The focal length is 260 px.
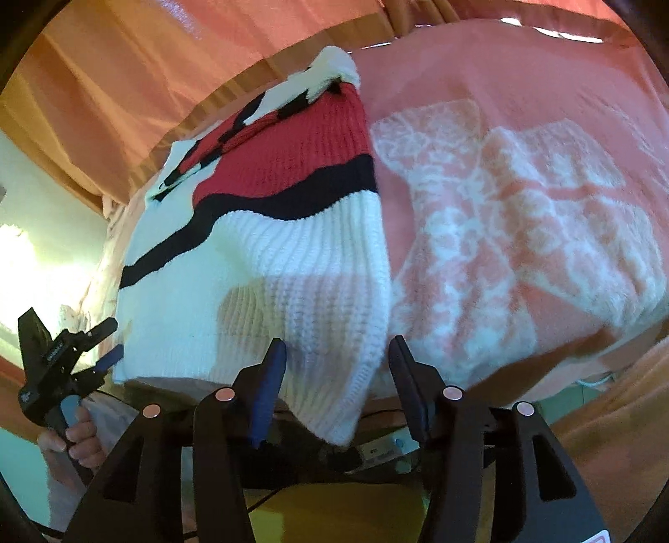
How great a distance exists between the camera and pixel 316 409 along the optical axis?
118 millimetres

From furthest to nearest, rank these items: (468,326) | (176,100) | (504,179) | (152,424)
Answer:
(176,100) → (504,179) → (468,326) → (152,424)

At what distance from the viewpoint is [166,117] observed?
1.544 ft

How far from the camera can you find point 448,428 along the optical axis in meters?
0.060

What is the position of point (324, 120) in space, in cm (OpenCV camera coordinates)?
(-1.0, -15.4, 21.9)

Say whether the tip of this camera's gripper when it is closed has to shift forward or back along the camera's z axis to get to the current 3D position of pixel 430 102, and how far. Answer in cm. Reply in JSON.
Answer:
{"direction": "forward", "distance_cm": 6.2}

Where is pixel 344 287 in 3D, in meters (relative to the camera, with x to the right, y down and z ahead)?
(0.005, 0.005, 0.122)

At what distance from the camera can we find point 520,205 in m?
0.109

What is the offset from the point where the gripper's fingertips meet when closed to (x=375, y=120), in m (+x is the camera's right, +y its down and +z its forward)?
(0.039, -0.188, 0.085)

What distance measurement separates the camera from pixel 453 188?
0.136 m

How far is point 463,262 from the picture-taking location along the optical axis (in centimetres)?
11.3

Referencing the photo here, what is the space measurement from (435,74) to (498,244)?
10.16 inches

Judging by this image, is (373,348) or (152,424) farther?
(373,348)

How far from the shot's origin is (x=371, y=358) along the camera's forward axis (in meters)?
0.108

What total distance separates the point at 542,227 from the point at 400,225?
0.080 m

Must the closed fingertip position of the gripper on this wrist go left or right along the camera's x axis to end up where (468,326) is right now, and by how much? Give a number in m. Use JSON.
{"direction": "right", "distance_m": 0.057}

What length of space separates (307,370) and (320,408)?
0.021 m

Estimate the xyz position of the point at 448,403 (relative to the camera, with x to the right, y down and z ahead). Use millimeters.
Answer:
(35, 39, 67)

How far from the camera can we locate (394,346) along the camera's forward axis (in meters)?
0.103

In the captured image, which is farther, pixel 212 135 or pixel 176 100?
pixel 176 100

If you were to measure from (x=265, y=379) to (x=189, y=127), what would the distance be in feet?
2.402

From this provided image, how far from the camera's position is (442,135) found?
0.531ft

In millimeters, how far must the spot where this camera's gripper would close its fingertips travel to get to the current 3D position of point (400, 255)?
59

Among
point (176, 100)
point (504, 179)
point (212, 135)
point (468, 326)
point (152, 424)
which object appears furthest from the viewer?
point (176, 100)

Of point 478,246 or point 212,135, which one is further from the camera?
point 212,135

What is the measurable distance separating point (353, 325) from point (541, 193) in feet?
0.416

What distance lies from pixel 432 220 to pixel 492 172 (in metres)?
0.054
